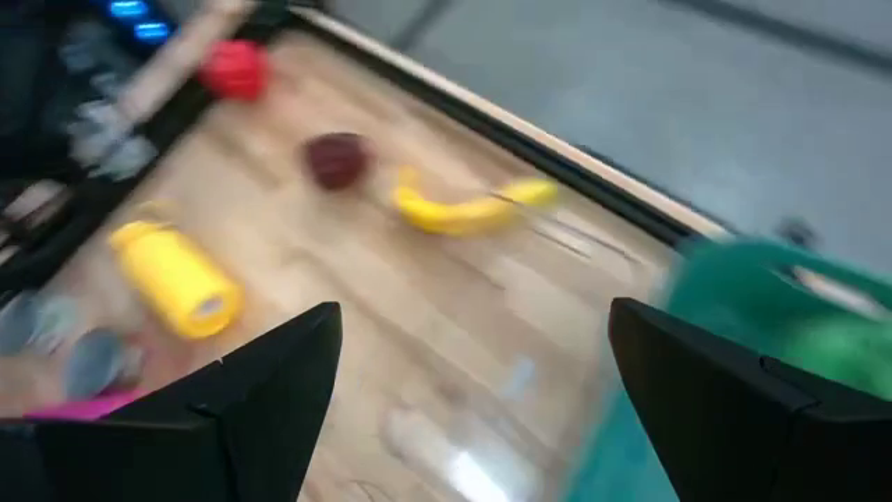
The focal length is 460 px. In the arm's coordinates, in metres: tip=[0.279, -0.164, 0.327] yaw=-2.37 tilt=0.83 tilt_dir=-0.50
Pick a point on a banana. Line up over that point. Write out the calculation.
Banana: at (466, 205)
Going straight down, the gripper lands at: (573, 419)
Gap right in the image ≈ -0.081 m
Gap up in the image ≈ 0.203 m
Image right, in the arm's axes = (cos(yaw), sin(yaw)) = (cos(-2.37), sin(-2.37)) = (-0.717, -0.697)
Image up, in the arm's axes = (-sin(yaw), cos(yaw)) = (0.697, -0.717)
Move = gap right × image right + gap up × image up = -0.081 × (-0.717, -0.697) + 0.203 × (0.697, -0.717) = (0.200, -0.089) m
New position = tip + move = (0.279, -0.164) + (0.200, -0.089) = (0.479, -0.253) m
Length of the move = √(0.200² + (-0.089)²) = 0.219 m
Already lined up (within 0.02 m)? 0.219 ≥ 0.02, so no
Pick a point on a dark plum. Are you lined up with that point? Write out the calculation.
Dark plum: at (335, 158)
Going straight down, the gripper lands at: (573, 419)
Gap right in the image ≈ -0.224 m
Gap up in the image ≈ 0.276 m
Image right, in the arm's axes = (cos(yaw), sin(yaw)) = (cos(-2.37), sin(-2.37)) = (-0.717, -0.697)
Image up, in the arm's axes = (-sin(yaw), cos(yaw)) = (0.697, -0.717)
Move = gap right × image right + gap up × image up = -0.224 × (-0.717, -0.697) + 0.276 × (0.697, -0.717) = (0.353, -0.042) m
New position = tip + move = (0.279, -0.164) + (0.353, -0.042) = (0.632, -0.206) m
Length of the move = √(0.353² + (-0.042)²) = 0.355 m
Lined up (within 0.02 m)? 0.355 ≥ 0.02, so no
